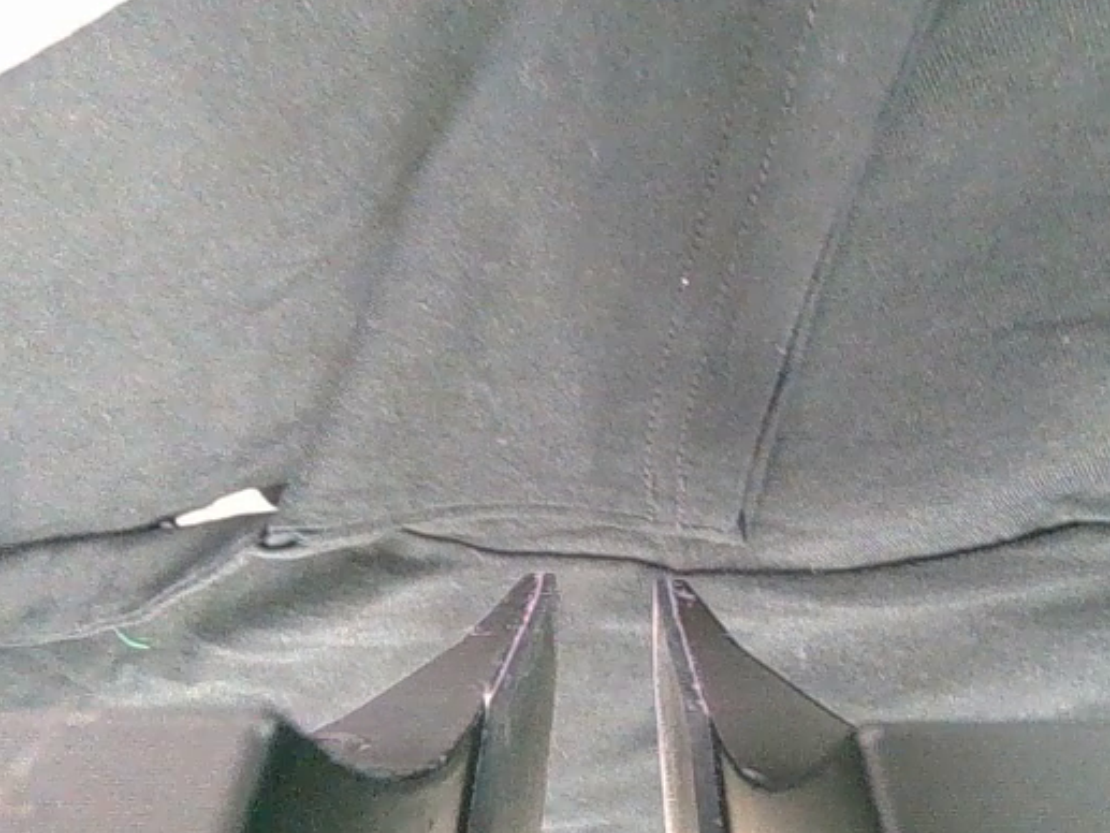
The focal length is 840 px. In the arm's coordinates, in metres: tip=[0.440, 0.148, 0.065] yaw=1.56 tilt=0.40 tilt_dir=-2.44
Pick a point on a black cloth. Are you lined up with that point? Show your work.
Black cloth: at (638, 256)
Going straight down, the gripper lands at: (658, 469)
Offset right in the image ≈ -0.006 m
Offset up in the image ≈ 0.047 m
Image right, in the arm's axes = (cos(yaw), sin(yaw)) = (cos(1.56), sin(1.56)) = (0.011, 1.000)
Image up, in the arm's axes = (-sin(yaw), cos(yaw)) = (-1.000, 0.011)
Move = offset right * image right + offset up * image up = -0.006 * (0.011, 1.000) + 0.047 * (-1.000, 0.011) = (-0.047, -0.005) m
Target = tip + move = (0.440, 0.148) + (-0.047, -0.005) = (0.393, 0.143) m
Distance to move = sqrt((-0.047)^2 + (-0.005)^2) = 0.047 m
Lined up (within 0.02 m)? 0.047 >= 0.02, so no
